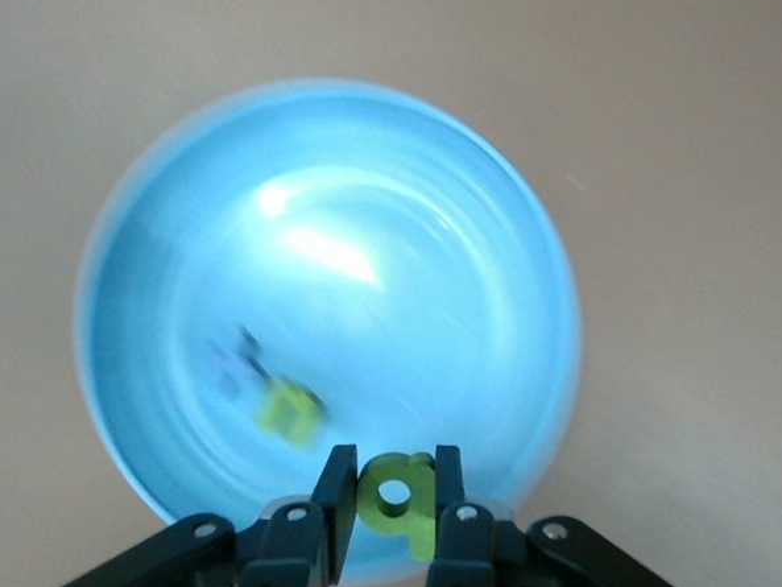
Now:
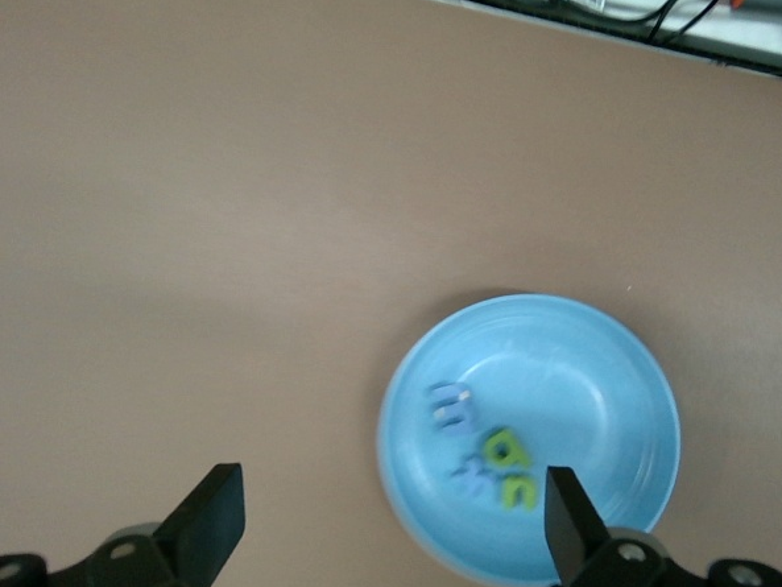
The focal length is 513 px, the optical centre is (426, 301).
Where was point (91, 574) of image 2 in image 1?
on the gripper
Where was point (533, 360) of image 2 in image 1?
[396, 228]
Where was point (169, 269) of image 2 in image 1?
out of view
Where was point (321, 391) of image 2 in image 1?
[63, 150]
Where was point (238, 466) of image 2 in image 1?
on the gripper
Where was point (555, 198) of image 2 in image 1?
[527, 14]
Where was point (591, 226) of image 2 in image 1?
[561, 75]
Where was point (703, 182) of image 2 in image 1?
[740, 81]
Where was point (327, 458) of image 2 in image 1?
[27, 255]
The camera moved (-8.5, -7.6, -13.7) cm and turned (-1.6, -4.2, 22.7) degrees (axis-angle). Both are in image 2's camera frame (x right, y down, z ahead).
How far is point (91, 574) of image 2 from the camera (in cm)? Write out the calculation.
Match in image 1: it moves with the camera, so can't triangulate
Depth by eye ≈ 9.8 cm
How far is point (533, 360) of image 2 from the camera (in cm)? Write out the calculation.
Match in image 1: (396, 228)
Lens distortion: small
With the camera's turn undone = (396, 228) rotated by (1.6, 4.2, -22.7) degrees = (404, 224)
Disparity in y = 224 − 360 = -136 px
Pixels from centre = 224 − 301 = -77 px
Depth = (focal length × move down − pixels from centre × move ahead) / disparity = (513 × (-7.6) − (-77) × (-13.7)) / (-136) = (-3898.8 − 1054.9) / (-136) = -4953.7 / (-136) = 36.4 cm
